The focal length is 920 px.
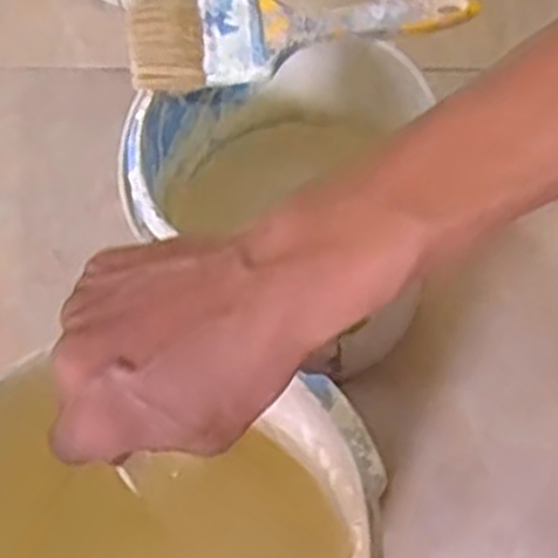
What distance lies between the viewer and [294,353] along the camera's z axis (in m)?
0.330

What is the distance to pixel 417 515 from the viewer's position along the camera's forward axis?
0.585 meters

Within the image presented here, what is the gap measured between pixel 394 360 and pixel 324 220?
0.313m

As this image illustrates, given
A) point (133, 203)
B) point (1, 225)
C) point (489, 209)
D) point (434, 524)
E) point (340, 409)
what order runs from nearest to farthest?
point (489, 209) < point (340, 409) < point (133, 203) < point (434, 524) < point (1, 225)

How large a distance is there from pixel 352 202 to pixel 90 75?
471mm

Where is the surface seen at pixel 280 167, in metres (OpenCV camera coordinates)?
(0.001, -0.081, 0.660)

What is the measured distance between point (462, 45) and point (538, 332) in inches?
9.31

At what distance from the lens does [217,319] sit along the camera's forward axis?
0.325 metres

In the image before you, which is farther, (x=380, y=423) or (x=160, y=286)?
(x=380, y=423)

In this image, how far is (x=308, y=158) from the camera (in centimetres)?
64.4

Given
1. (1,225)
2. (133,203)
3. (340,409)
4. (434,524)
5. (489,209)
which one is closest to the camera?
(489,209)

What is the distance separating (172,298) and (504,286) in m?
0.372

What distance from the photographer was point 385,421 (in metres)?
0.603

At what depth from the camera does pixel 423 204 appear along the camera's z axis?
12.25 inches

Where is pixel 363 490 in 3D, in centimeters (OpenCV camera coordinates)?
(3.8, 9.5, 41.5)

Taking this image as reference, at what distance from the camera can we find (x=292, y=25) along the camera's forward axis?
515 mm

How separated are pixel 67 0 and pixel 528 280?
44.7 centimetres

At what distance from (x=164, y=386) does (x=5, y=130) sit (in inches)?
17.87

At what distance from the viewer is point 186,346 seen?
325 mm

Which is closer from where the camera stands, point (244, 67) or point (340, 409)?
point (340, 409)

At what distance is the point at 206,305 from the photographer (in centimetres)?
32.7

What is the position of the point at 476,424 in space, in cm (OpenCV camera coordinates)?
(12.9, 9.5, 59.9)

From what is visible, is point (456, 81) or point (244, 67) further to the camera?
point (456, 81)
